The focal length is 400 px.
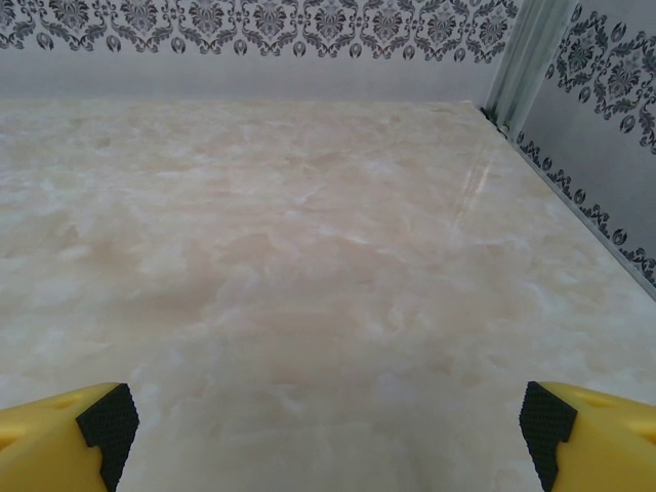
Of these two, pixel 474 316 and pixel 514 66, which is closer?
pixel 474 316

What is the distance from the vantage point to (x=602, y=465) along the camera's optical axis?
6.8 cm

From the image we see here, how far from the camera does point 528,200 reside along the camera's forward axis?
330mm

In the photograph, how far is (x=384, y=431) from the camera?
7.21 inches

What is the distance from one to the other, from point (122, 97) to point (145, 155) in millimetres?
116

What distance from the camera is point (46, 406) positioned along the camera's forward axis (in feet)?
0.257

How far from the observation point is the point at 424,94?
18.25 inches

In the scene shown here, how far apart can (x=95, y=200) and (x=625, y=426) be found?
0.307 metres

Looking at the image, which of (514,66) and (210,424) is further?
(514,66)

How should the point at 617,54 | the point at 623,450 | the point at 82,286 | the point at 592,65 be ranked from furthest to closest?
the point at 592,65 → the point at 617,54 → the point at 82,286 → the point at 623,450

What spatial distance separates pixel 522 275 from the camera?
26.5 cm

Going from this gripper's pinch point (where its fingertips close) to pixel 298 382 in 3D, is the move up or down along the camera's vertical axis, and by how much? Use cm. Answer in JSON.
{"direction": "down", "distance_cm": 2.9}

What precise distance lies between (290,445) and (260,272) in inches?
4.09

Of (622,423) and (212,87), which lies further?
(212,87)

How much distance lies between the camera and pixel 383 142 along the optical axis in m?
0.376

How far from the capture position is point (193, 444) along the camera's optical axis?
0.171 metres

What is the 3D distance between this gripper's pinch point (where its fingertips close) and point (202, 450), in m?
0.106

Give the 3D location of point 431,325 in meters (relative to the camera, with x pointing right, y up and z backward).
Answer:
(0.058, -0.043, -0.229)

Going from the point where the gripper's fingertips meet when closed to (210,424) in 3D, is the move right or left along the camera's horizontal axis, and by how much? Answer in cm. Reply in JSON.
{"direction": "left", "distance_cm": 5.3}

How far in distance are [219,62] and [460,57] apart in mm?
261

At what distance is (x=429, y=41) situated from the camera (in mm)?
426

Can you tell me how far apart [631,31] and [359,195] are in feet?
0.897

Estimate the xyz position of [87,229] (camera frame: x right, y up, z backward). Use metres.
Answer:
(-0.156, 0.014, -0.259)

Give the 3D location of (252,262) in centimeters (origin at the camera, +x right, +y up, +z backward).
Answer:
(-4.7, -0.8, -25.1)

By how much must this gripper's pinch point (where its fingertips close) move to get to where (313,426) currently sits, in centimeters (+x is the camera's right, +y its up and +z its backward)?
(-0.7, -4.5, -8.8)

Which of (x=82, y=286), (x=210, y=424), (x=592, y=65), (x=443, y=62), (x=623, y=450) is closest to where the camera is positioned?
(x=623, y=450)

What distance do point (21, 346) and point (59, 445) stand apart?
16.5cm
